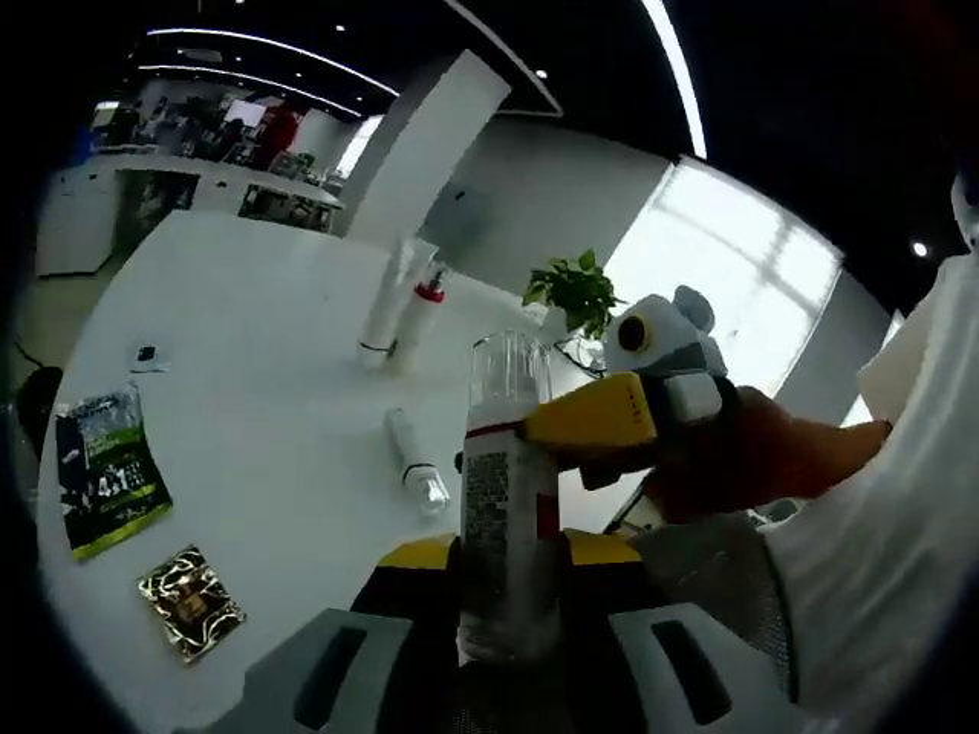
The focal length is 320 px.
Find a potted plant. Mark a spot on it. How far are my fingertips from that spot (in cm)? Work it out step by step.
Where the fingertips would meet: at (498, 511), depth ≈ 12.4 cm
Potted plant: at (575, 286), depth ≈ 113.8 cm
Ahead = object depth − fingertip depth = 113.8 − 12.4 = 101.4 cm
Right of the fingertips ≈ 26.6 cm
Down from the fingertips ≈ -42.2 cm
Straight-line distance = √(ahead² + right² + down²) = √(101.4² + 26.6² + (-42.2)²) = 113.0 cm
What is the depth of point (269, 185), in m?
1.49
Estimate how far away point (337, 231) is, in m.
2.32
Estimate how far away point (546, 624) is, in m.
0.08
